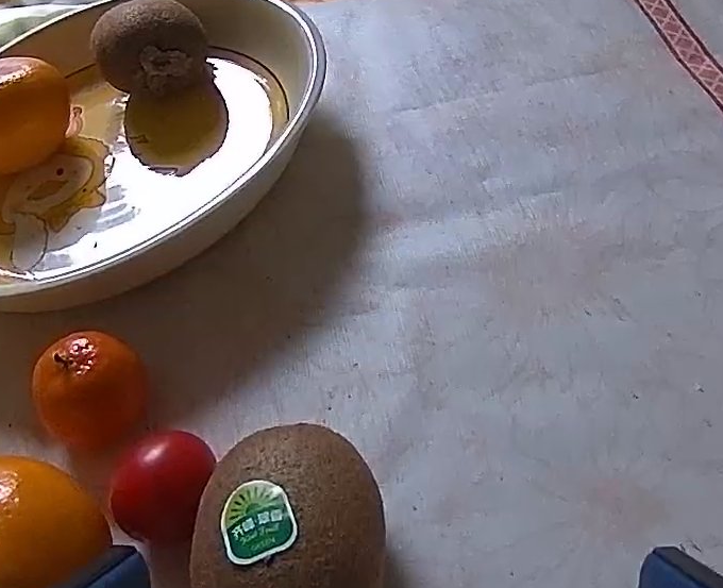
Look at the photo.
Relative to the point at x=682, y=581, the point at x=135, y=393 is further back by 12.4 cm.
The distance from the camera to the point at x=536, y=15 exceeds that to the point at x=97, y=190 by 4.9 cm.
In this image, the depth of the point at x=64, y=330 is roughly 27.7 cm.
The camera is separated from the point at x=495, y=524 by 20.8 cm.
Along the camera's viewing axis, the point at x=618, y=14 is 35.7 cm out.
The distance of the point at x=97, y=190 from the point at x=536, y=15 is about 22.0 cm.
